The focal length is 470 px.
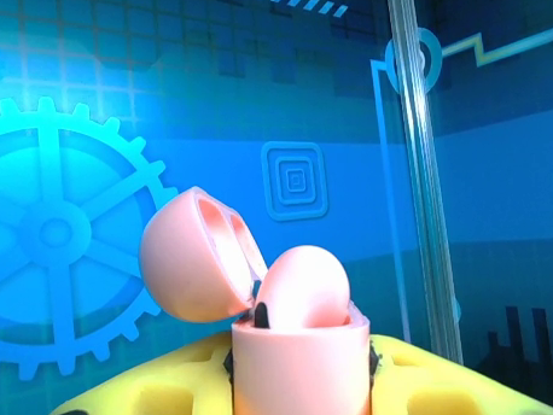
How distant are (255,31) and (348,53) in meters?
0.187

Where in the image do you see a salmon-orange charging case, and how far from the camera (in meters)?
(301, 397), 0.063 meters

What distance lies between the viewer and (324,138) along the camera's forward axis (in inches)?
29.00

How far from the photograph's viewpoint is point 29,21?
509 millimetres

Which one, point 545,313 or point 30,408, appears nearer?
point 30,408

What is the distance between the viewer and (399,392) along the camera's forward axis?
68 mm

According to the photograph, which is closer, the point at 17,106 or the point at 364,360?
the point at 364,360

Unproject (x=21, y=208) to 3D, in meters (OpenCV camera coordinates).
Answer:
(-0.260, 0.000, 0.488)

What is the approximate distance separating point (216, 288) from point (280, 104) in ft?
2.107

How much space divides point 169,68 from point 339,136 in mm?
293

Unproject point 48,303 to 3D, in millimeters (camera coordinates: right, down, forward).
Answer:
(-233, 98, 495)

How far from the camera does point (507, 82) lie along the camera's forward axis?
716mm

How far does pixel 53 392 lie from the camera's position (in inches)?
19.26

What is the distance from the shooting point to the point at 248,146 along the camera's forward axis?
65.5cm

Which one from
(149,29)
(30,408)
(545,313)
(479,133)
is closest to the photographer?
(30,408)

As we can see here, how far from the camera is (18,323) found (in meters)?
0.477

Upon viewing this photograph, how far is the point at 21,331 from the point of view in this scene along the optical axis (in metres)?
0.478

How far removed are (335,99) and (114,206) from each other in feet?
1.295
